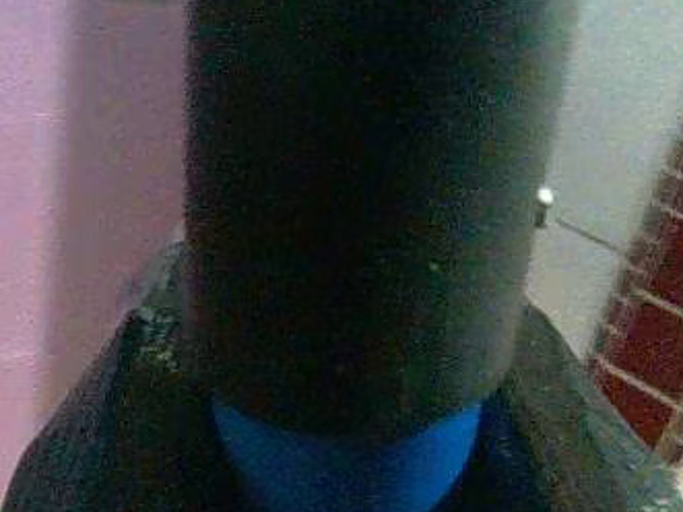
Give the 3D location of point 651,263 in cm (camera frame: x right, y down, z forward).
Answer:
(16.3, 0.3, 47.1)

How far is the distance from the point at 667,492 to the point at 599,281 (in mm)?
448

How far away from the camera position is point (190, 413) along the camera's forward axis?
2.49 inches

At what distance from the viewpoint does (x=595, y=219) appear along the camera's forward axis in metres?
0.492

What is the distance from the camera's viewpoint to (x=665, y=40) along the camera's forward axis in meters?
0.447

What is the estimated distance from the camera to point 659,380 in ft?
1.574

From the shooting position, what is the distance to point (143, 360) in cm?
6.6

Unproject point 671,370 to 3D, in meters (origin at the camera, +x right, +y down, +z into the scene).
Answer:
(0.174, 0.061, 0.475)

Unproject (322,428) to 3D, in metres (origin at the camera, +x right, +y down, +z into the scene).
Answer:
(-0.001, 0.012, 0.058)

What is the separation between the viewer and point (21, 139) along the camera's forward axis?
446 mm

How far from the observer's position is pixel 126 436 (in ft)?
0.197

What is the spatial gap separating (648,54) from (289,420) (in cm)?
44.3

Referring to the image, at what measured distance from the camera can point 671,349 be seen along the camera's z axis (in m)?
0.472

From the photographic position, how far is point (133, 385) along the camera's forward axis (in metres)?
0.064
